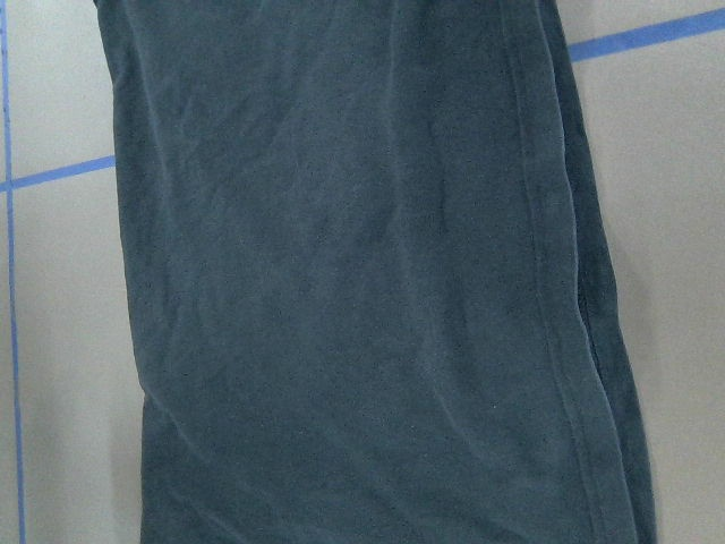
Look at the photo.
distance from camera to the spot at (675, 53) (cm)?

It's roughly 25.7 cm from the lens.

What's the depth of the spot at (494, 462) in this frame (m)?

I'd estimate 0.301 m.

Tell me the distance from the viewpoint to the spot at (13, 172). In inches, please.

Approximately 21.4 in.

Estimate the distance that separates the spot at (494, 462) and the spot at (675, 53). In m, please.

Best guess: 0.235 m.

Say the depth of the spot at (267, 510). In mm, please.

378 mm, roughly.

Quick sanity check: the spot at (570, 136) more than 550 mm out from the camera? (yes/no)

no

